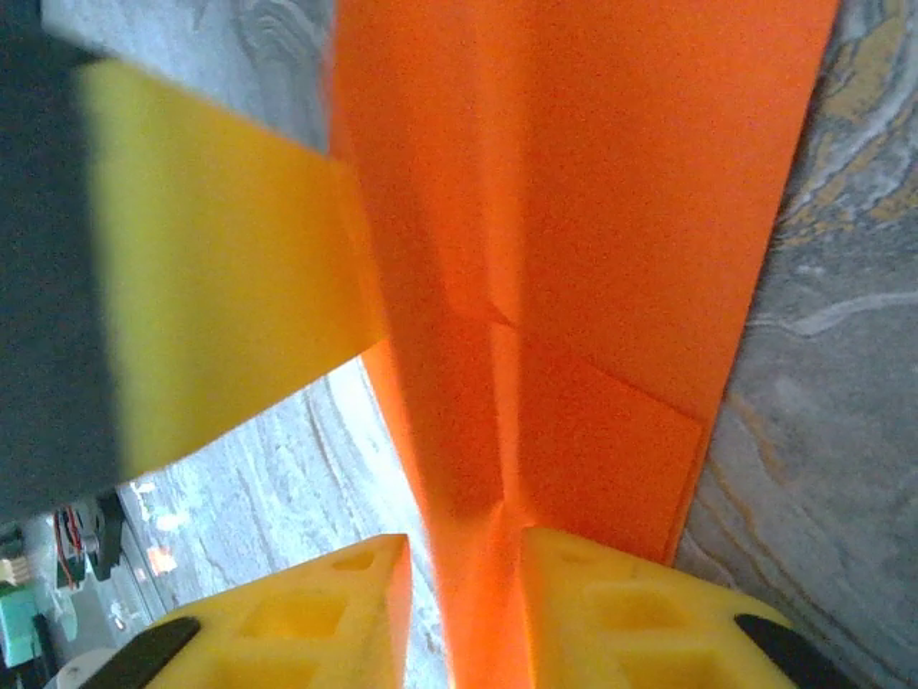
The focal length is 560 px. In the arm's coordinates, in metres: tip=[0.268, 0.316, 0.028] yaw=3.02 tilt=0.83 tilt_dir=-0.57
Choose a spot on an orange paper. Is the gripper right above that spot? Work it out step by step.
Orange paper: pixel (571, 165)
Going straight down, the gripper lands at: (508, 535)
Gap right in the image: about 0.015 m
Gap up in the image: about 0.062 m
Image right, in the arm's axes = (cos(yaw), sin(yaw)) = (cos(3.02), sin(3.02)) = (-0.993, 0.121)
Image up, in the arm's axes = (-sin(yaw), cos(yaw)) = (-0.121, -0.993)
Move = gap right * image right + gap up * image up = 0.015 * (-0.993, 0.121) + 0.062 * (-0.121, -0.993) = (-0.022, -0.060) m
Goal = tip + move = (0.268, 0.316) + (-0.022, -0.060) = (0.246, 0.256) m
Length of the move = sqrt((-0.022)^2 + (-0.060)^2) = 0.064 m
Lined up (within 0.02 m)? 0.064 >= 0.02, so no
